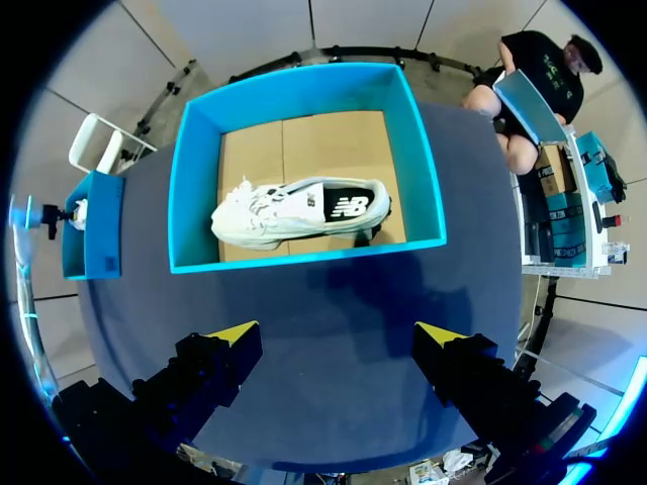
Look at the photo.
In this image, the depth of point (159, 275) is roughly 37.5 cm.
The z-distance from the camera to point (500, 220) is 37.6 cm.
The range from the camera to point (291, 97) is 30.9 cm.
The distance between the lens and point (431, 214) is 25.5 cm.
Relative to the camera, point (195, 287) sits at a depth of 37.4 cm.
